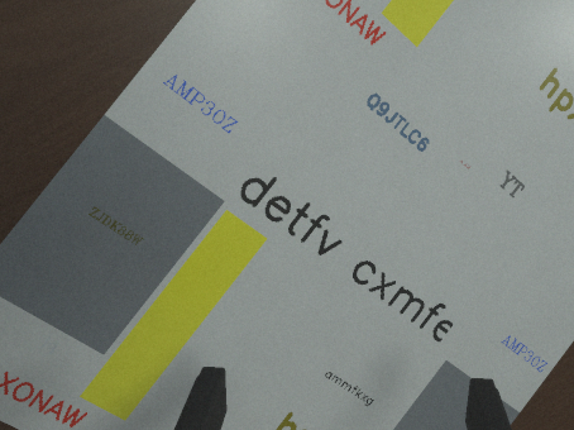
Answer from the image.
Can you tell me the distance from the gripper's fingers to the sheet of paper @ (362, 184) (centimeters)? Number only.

7.8

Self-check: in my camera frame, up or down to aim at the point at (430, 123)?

up

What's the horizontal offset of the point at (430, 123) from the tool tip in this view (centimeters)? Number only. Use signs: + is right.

3.0

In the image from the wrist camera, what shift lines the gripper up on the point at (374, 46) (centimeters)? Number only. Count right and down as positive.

(0.8, -9.4)

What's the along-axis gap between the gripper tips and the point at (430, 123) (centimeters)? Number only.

7.5

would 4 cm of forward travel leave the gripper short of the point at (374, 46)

Yes.

